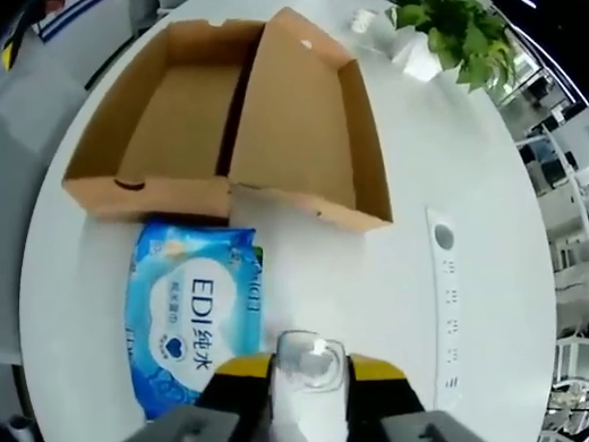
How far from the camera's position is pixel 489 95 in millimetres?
695

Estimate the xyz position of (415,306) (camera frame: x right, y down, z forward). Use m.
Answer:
(0.145, 0.101, 0.247)

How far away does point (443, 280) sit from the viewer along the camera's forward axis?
0.270 metres

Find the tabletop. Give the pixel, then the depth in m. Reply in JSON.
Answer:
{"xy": [469, 325], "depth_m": 0.255}

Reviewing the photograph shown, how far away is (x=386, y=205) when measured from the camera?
23.2 cm

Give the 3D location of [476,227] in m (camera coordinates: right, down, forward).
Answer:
(0.312, 0.003, 0.325)

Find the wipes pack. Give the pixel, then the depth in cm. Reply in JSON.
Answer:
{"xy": [191, 320], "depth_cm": 16.3}

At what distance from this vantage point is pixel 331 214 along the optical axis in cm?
19.7

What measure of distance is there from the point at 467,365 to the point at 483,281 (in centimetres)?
13.9

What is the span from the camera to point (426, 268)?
0.270 meters

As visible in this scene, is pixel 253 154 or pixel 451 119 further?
pixel 451 119

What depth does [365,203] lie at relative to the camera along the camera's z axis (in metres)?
0.254

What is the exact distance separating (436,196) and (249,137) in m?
0.291

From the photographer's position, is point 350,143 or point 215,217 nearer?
point 215,217

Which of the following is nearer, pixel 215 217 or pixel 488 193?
pixel 215 217

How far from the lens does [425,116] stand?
1.313ft

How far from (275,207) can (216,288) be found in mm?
108

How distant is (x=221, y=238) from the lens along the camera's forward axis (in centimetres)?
19.3

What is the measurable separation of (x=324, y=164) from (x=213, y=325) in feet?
0.616

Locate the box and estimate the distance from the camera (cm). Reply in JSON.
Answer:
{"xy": [231, 121], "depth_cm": 27.7}

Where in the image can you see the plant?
(452,19)
